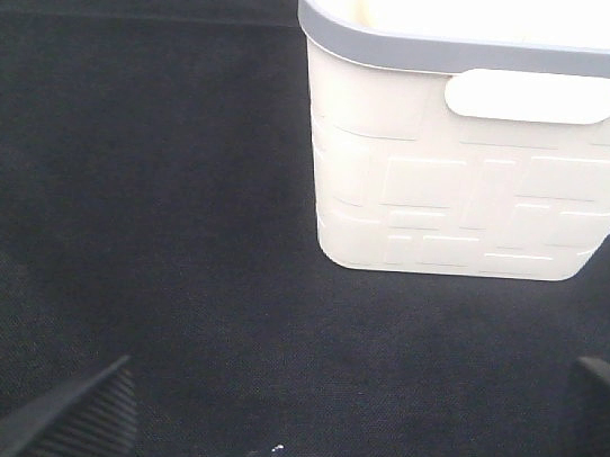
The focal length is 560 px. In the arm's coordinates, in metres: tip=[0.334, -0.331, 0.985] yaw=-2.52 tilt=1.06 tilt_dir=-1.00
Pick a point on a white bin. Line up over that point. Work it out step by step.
White bin: pixel (498, 148)
Where the gripper would land: below the image
Offset right in the image ≈ 0.096 m
Offset up in the image ≈ 0.197 m
Image right, in the arm's axes = (cos(yaw), sin(yaw)) = (cos(-2.52), sin(-2.52)) = (-0.813, -0.582)
Image up, in the arm's axes = (-sin(yaw), cos(yaw)) = (0.582, -0.813)
Move = offset right * image right + offset up * image up = 0.096 * (-0.813, -0.582) + 0.197 * (0.582, -0.813) = (0.037, -0.216) m
Goal = tip + move = (0.334, -0.331) + (0.037, -0.216) = (0.371, -0.547) m
Distance to move = sqrt(0.037^2 + (-0.216)^2) = 0.219 m
Lined up before moving (within 0.02 m)? 0.219 >= 0.02, so no
